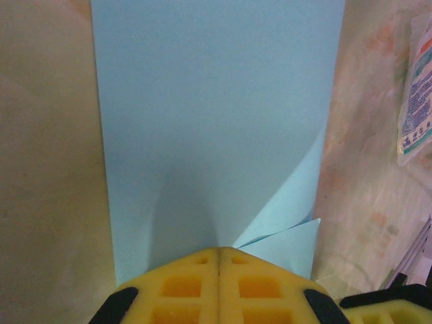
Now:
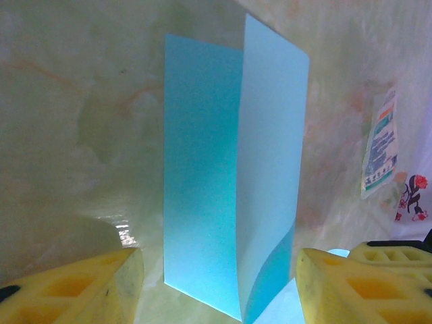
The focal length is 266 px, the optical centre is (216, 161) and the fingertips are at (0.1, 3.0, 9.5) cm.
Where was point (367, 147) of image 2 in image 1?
[404, 96]
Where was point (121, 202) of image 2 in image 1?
out of view
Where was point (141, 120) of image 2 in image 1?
out of view
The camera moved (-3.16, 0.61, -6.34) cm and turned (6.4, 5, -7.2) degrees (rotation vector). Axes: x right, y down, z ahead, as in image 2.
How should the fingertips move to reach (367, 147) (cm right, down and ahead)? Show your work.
In image 1: (404, 96)
Lens distortion: small
Corrected for the turn = (404, 96) rotated by (-6.4, -5, 7.2) degrees = (373, 150)
Shift in x = 373 − 367 = 6 px, too small to triangulate
Estimated depth ≈ 28.6 cm
Right of the camera ≈ 16.5 cm
Down from the camera ≈ -1.6 cm
Offset = (right, down, depth) − fingertips = (16.5, -1.6, 28.6) − (0.1, 3.0, 9.5) = (16.4, -4.6, 19.1) cm
Would the fingertips close on that exact spot? no
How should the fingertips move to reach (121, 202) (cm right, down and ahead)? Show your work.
In image 1: out of view, so can't triangulate
Estimated depth ≈ 9.2 cm
Right of the camera = (x − centre x) × depth ÷ focal length = (121 − 216) × 9.2 ÷ 266 = -3.3 cm
Down from the camera = (y − centre y) × depth ÷ focal length = (202 − 161) × 9.2 ÷ 266 = 1.4 cm
Offset = (right, down, depth) − fingertips = (-3.3, 1.4, 9.2) − (0.1, 3.0, 9.5) = (-3.4, -1.6, -0.3) cm
Would the fingertips close on that exact spot? maybe
